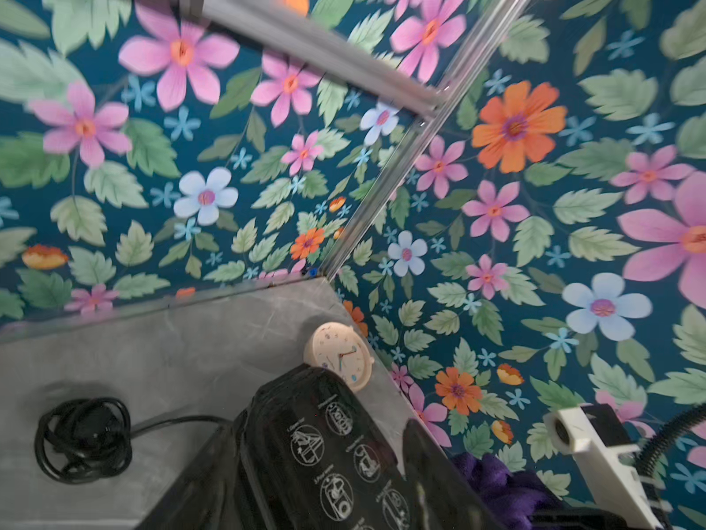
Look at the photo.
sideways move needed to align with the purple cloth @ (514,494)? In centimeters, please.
Right: 14.2 centimeters
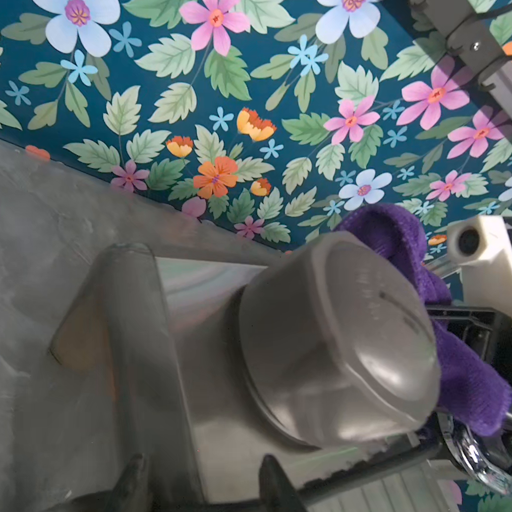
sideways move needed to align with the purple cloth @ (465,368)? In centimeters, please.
Right: 15.4 centimeters
